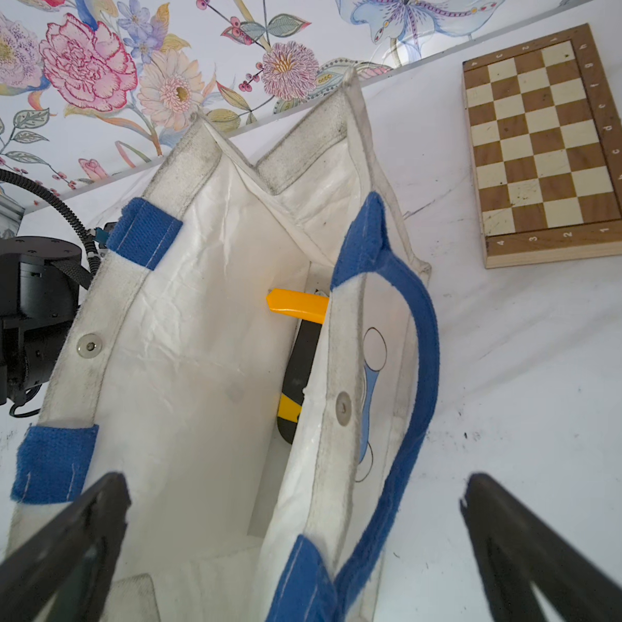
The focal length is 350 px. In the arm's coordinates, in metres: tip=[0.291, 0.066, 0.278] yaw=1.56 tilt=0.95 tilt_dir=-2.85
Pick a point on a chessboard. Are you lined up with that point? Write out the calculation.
Chessboard: pixel (562, 203)
Where the gripper would land if it went straight down: (347, 488)
Offset right in the picture ≈ 0.167 m
Offset up in the picture ≈ 0.214 m
Picture right, in the arm's axes = (cos(yaw), sin(yaw)) = (cos(1.56), sin(1.56)) = (0.011, 1.000)
Picture up, in the arm's axes = (-sin(yaw), cos(yaw)) = (-1.000, 0.011)
Move = offset right · picture right + offset up · picture up = 0.167 · (0.011, 1.000) + 0.214 · (-1.000, 0.011) = (-0.212, 0.169) m
Target = tip + move = (0.291, 0.066) + (-0.212, 0.169) = (0.079, 0.235) m
Length of the move = √((-0.212)² + 0.169²) = 0.271 m
Lined up (within 0.02 m)? 0.271 ≥ 0.02, so no
